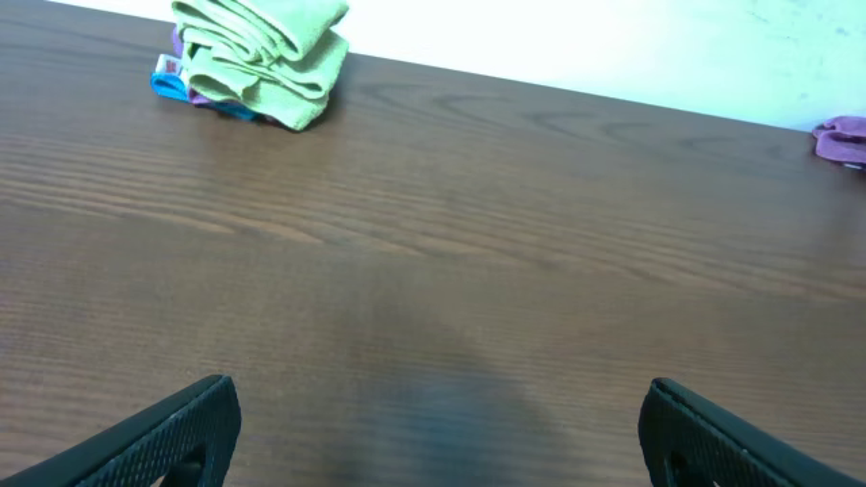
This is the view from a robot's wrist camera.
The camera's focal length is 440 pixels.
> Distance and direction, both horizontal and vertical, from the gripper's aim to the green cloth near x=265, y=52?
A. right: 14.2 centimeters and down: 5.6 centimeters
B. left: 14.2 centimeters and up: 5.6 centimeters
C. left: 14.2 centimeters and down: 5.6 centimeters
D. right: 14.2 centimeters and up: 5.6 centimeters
B
